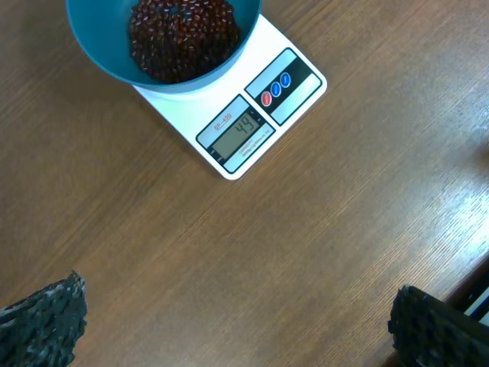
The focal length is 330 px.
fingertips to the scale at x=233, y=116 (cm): 27.6
